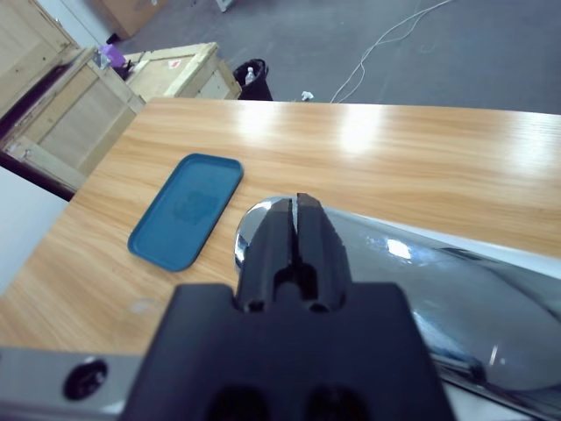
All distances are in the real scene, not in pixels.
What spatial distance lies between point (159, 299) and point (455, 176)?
0.481 meters

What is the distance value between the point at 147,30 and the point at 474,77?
3.744 metres

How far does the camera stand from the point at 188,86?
3.550 feet

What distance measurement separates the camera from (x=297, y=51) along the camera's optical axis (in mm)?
1934

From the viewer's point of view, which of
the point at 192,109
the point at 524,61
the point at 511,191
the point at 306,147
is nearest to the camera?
the point at 511,191

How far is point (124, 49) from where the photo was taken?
3.187m

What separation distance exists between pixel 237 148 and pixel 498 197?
0.435 m

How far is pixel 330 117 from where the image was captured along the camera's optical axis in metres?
0.484

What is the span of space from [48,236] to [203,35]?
9.120 feet

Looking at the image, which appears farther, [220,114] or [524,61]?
[524,61]

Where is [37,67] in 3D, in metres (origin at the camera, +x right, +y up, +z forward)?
(-0.695, 0.432, 0.689)

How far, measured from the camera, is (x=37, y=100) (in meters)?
0.698

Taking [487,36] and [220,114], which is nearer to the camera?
[220,114]

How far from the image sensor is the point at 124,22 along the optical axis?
3.210 m

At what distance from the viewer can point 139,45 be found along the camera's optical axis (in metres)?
3.078

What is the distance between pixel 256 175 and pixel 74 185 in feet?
2.279

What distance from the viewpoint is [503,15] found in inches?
57.31

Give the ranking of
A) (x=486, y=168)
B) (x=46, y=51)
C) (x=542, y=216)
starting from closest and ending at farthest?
1. (x=542, y=216)
2. (x=486, y=168)
3. (x=46, y=51)

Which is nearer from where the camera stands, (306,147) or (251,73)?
(306,147)

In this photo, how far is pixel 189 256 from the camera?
1.443 ft

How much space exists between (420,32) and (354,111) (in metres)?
1.660

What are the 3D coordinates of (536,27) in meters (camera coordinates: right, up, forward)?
(1.370, 1.074, 1.339)

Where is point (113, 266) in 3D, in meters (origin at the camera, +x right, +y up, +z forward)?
(-0.330, -0.082, 0.491)
